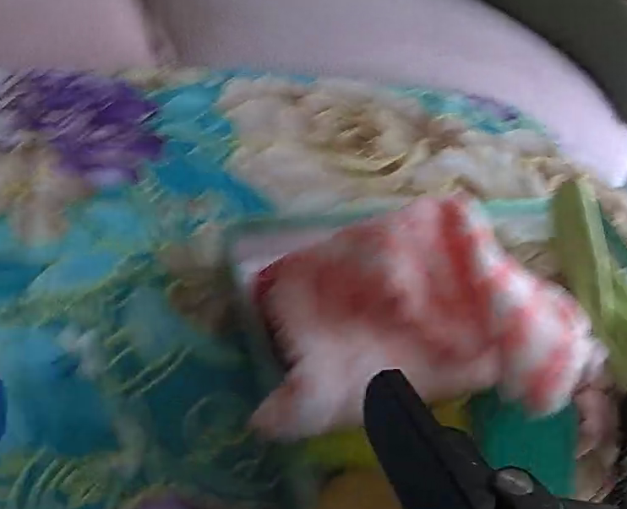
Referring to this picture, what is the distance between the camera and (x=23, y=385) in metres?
0.18

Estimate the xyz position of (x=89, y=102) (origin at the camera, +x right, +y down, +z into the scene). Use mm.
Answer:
(-155, -109, 333)

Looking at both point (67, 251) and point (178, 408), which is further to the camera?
point (67, 251)

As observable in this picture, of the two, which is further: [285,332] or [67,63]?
[67,63]

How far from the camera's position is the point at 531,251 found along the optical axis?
0.27 m

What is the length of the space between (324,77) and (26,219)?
1.074ft

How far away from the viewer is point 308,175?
337 mm

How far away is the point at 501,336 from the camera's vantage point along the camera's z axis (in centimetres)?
17.2

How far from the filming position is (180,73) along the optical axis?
1.304 ft

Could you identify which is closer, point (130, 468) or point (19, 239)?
point (130, 468)

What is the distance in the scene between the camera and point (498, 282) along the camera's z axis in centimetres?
18.5

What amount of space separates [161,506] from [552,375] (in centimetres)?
14.7

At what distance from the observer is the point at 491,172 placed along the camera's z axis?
415 mm

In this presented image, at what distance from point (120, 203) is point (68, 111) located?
0.343 feet

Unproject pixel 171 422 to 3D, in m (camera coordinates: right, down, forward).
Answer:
(-0.055, 0.069, 0.197)

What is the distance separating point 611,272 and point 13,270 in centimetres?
32.8

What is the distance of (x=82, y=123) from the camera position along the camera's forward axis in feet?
1.03

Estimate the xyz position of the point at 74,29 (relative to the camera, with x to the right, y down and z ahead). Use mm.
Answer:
(-223, -222, 432)

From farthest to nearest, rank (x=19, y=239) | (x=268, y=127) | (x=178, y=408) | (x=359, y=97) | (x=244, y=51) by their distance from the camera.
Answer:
(x=244, y=51)
(x=359, y=97)
(x=268, y=127)
(x=19, y=239)
(x=178, y=408)

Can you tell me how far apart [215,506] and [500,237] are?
0.21 m

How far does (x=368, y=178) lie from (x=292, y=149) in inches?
2.21

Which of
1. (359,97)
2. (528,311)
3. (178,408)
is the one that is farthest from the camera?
(359,97)

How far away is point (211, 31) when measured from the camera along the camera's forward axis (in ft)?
1.68
